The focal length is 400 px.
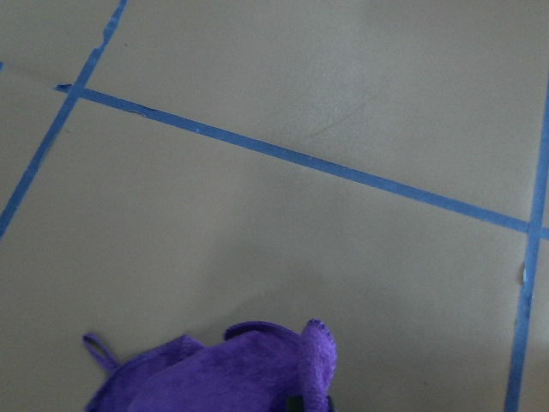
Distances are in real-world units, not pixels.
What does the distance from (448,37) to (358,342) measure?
11.40 inches

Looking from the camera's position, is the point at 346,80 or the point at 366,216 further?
the point at 346,80

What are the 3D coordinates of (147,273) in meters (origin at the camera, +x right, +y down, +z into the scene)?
(-0.096, 0.052, 0.299)

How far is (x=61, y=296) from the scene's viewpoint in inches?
11.52

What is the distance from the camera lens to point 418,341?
291mm

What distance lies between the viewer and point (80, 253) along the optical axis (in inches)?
11.90

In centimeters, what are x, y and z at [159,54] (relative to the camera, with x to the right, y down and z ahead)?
(-10.5, -13.5, 35.6)

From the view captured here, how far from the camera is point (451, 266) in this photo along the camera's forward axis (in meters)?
0.308

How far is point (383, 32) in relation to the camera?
0.372 metres

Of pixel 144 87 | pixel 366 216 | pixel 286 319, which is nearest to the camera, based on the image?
pixel 286 319

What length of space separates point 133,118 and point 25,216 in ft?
0.378

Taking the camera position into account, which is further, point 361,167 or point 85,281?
point 361,167

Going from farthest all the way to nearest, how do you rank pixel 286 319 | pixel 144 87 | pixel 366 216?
pixel 144 87 > pixel 366 216 > pixel 286 319

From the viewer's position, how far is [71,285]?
295 mm

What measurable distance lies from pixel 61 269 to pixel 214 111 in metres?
0.174

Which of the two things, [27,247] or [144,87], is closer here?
[27,247]

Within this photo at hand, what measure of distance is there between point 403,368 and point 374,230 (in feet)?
0.337

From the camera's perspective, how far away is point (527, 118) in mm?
350

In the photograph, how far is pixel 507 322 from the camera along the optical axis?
297mm

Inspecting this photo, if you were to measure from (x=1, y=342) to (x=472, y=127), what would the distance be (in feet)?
1.338

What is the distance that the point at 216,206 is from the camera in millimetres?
316

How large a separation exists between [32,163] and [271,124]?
198 millimetres

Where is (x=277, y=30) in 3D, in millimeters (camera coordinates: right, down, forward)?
(2, -162, 368)
